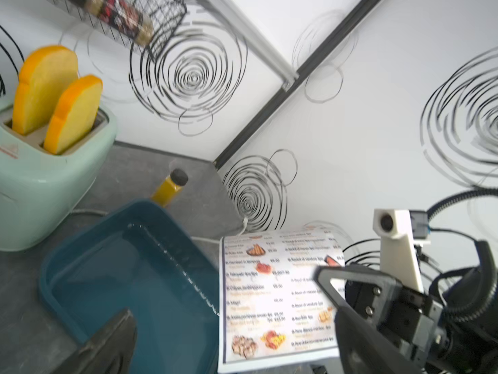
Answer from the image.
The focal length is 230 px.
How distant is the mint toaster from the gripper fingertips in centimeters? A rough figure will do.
30 centimetres.

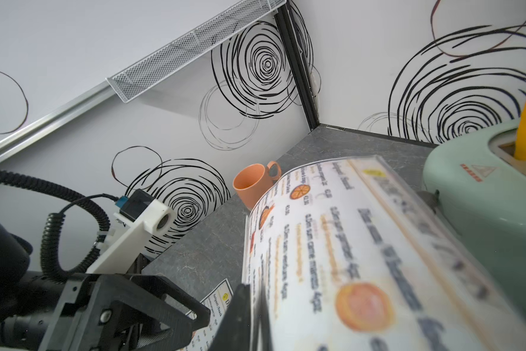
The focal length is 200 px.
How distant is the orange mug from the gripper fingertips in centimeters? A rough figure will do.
36 centimetres.

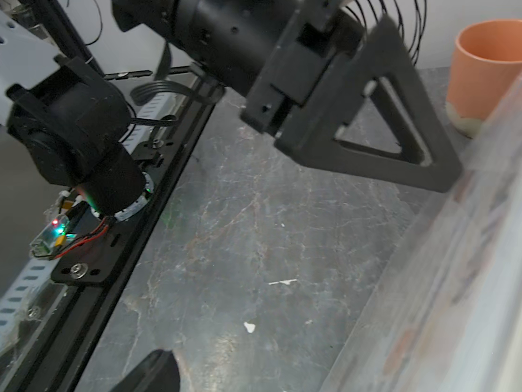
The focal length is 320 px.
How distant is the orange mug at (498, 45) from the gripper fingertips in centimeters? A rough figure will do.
38 centimetres.

